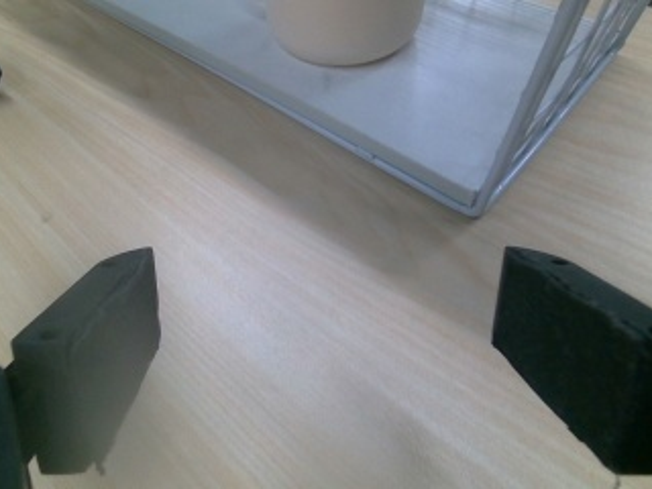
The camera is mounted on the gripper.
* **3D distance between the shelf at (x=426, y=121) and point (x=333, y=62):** 6.0 cm
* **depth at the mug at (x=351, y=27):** 21.6 cm
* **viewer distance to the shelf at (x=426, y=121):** 21.2 cm
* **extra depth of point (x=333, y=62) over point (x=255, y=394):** 7.7 cm
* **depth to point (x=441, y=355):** 16.4 cm
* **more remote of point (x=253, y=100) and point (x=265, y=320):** point (x=253, y=100)
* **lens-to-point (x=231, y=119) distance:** 23.8 cm
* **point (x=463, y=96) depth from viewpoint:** 22.3 cm
